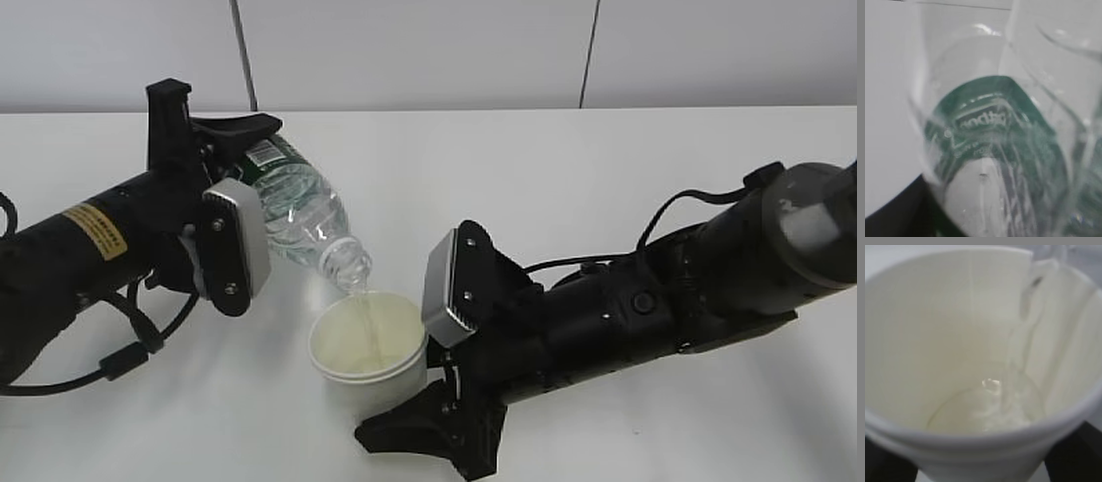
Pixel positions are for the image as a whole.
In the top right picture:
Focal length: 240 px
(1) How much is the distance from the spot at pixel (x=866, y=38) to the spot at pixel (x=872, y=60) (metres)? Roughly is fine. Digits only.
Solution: 0.04
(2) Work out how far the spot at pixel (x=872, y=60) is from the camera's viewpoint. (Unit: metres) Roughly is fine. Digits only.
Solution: 0.28
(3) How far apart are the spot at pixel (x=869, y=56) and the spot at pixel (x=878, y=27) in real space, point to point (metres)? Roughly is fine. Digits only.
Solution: 0.05
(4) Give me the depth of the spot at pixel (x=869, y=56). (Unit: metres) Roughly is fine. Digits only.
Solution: 0.28
